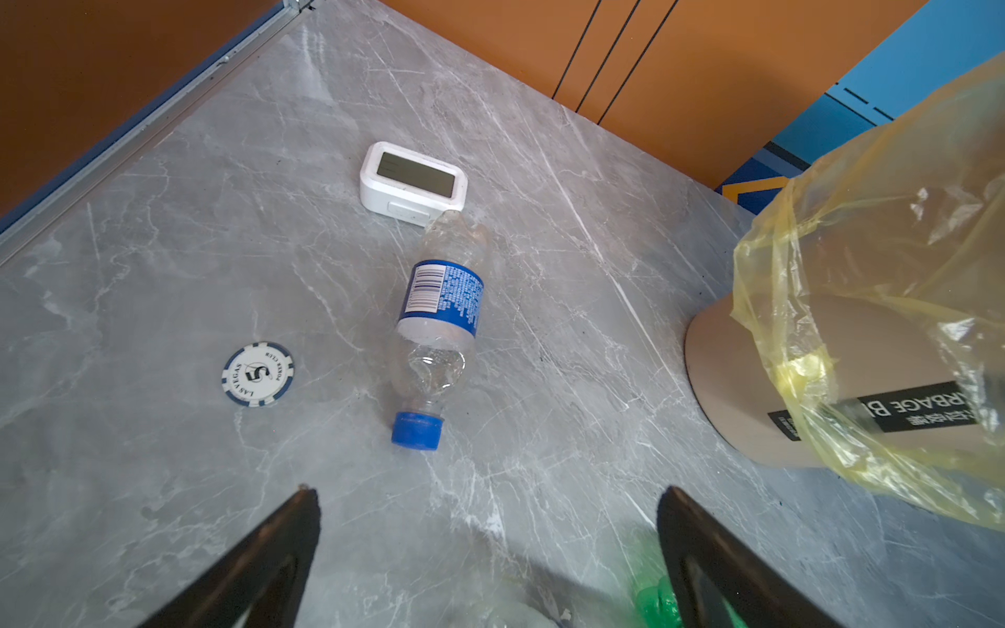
Input: Placing cropped thumbnails of the poker chip at pixel x=258, y=373 and the white timer at pixel x=414, y=182 side by side in their original left-to-right order, which would be at the right end, the white timer at pixel x=414, y=182 or the poker chip at pixel x=258, y=373?
Output: The white timer
Input: Reading the image line by line, starting at the top like a page of text, which of the poker chip at pixel x=258, y=373 or the white timer at pixel x=414, y=182 comes later?
Output: The poker chip
Input: If a robot mixed up left and right and fetched what it thought was the left one of the white timer at pixel x=414, y=182 and the poker chip at pixel x=258, y=373 in this image, which would it bring, the poker chip at pixel x=258, y=373 or the white timer at pixel x=414, y=182?
Output: The white timer
